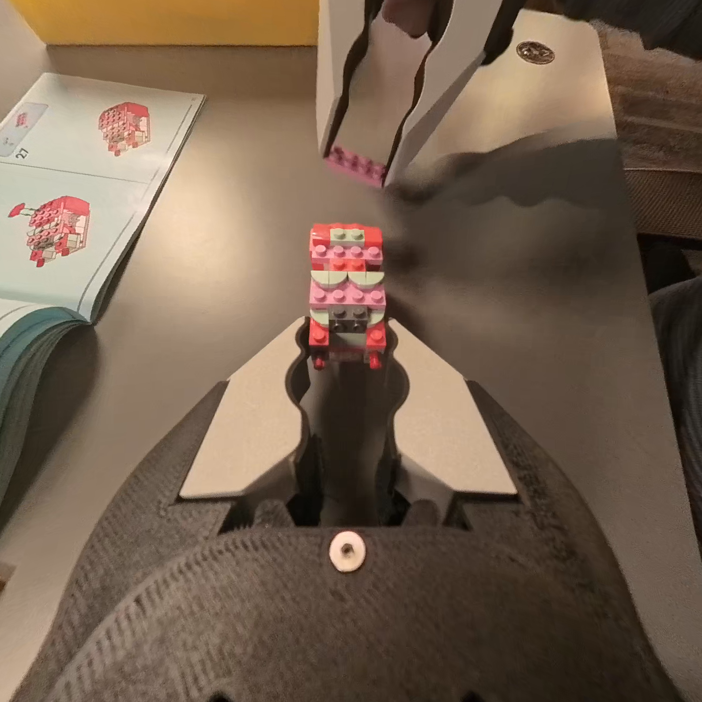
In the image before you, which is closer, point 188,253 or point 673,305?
point 188,253

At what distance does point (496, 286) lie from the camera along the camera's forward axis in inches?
7.11

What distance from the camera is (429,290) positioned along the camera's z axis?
0.582 feet

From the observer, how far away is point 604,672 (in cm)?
3.9

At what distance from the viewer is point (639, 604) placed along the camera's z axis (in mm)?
126

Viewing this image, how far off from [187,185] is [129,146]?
56 millimetres

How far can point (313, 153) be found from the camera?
0.212 metres

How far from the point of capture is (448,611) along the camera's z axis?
0.143ft

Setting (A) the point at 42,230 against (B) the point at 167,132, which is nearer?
(A) the point at 42,230

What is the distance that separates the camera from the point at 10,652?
0.110 meters

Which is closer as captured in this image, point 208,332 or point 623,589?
point 623,589

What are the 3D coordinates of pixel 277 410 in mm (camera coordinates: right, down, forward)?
(-21, 17, 83)

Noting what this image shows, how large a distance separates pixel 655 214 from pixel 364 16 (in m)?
0.348

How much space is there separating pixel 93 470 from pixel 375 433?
13.0 cm

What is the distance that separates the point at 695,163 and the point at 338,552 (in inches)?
78.80

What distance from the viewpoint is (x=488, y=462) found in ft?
0.227

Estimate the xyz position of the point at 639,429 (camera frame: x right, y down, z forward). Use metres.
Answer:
(0.150, 0.041, 0.154)

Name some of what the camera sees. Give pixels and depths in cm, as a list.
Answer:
- brick model (347,289): 12.4 cm
